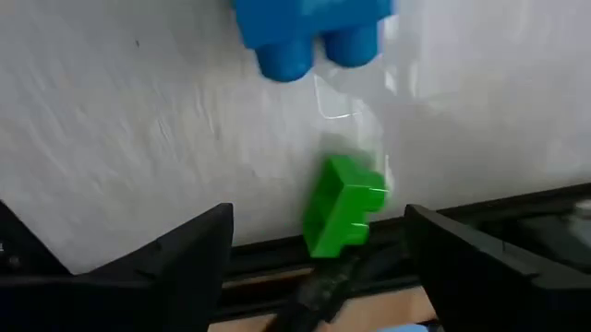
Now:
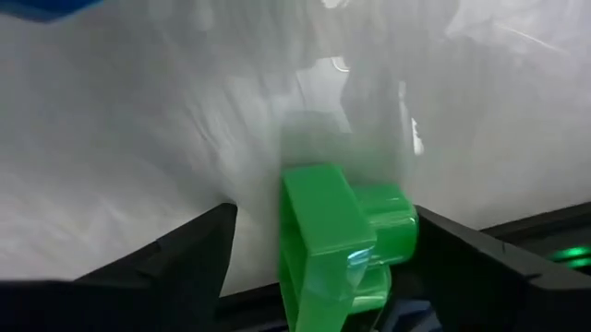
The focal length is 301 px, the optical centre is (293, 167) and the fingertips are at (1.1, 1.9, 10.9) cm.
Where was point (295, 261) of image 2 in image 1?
[327, 199]
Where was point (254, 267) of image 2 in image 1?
[288, 220]
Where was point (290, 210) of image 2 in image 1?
[332, 172]
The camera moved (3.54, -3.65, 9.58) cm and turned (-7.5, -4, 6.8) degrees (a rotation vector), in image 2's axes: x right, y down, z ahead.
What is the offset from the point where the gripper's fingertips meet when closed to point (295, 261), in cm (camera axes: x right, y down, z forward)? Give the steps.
Same point in image 1: (327, 199)
Lens distortion: small
With the camera's turn undone = (327, 199) rotated by (7.5, 4, -6.8) degrees = (350, 154)
Disparity in y = 154 - 261 = -107 px
Pixels from centre = 154 - 167 = -13 px
Depth = (focal length * move down - pixels from centre * move ahead) / disparity = (301 * (-3.65) - (-13) * 9.58) / (-107) = (-1098.65 - (-124.54)) / (-107) = -974.11 / (-107) = 9.1 cm
Right of the camera = (x - centre x) * depth / focal length = (295 - 293) * 9.1 / 301 = 0.1 cm
Down from the camera = (y - centre y) * depth / focal length = (261 - 167) * 9.1 / 301 = 2.8 cm
From the fingertips = (right, down, depth) - fingertips = (0.1, 2.8, 9.1) - (1.1, 1.9, 10.9) = (-1.0, 0.9, -1.8) cm
Between the fingers? yes
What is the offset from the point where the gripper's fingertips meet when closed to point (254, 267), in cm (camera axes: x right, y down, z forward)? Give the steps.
Same point in image 1: (288, 220)
Lens distortion: small
With the camera's turn undone = (288, 220) rotated by (7.5, 4, -6.8) degrees = (313, 179)
Disparity in y = 179 - 267 = -88 px
Pixels from centre = 179 - 167 = 12 px
Depth = (focal length * move down - pixels from centre * move ahead) / disparity = (301 * (-3.65) - 12 * 9.58) / (-88) = (-1098.65 - 114.96) / (-88) = -1213.61 / (-88) = 13.8 cm
Right of the camera = (x - centre x) * depth / focal length = (254 - 293) * 13.8 / 301 = -1.8 cm
Down from the camera = (y - centre y) * depth / focal length = (267 - 167) * 13.8 / 301 = 4.6 cm
From the fingertips = (right, down, depth) - fingertips = (-1.8, 4.6, 13.8) - (1.1, 1.9, 10.9) = (-2.9, 2.7, 2.9) cm
Between the fingers? no
